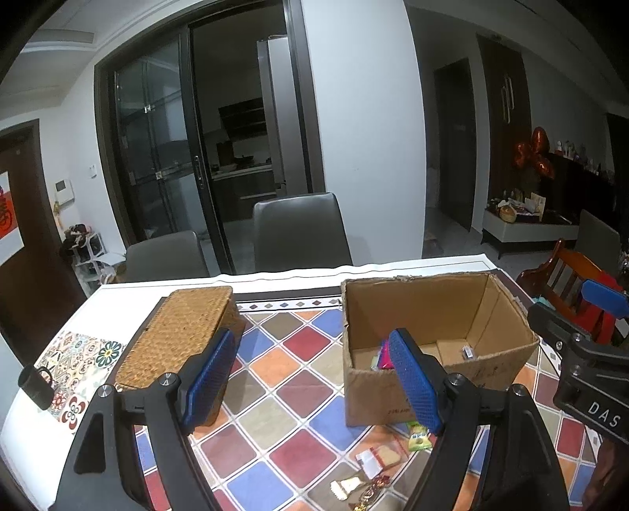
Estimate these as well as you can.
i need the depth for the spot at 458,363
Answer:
Depth: 18.4 centimetres.
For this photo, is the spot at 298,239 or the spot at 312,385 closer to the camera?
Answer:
The spot at 312,385 is closest.
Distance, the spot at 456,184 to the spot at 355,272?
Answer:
About 288.4 centimetres.
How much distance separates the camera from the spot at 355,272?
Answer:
The camera is 62.5 centimetres from the spot at 355,272.
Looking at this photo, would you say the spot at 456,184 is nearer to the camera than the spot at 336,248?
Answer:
Nope.
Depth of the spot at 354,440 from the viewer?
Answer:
Close to 25.9 centimetres.
